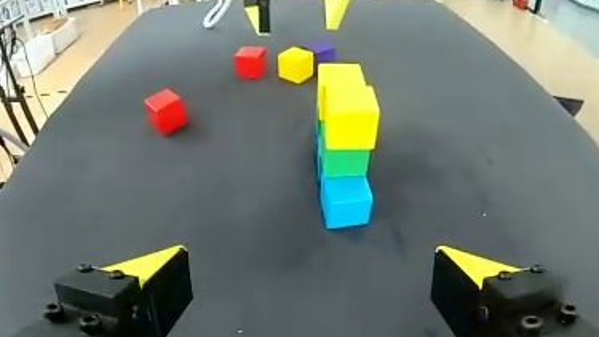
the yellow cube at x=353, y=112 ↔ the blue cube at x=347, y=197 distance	2 inches
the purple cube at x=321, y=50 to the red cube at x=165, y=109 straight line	8 inches
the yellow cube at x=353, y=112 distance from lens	8 inches
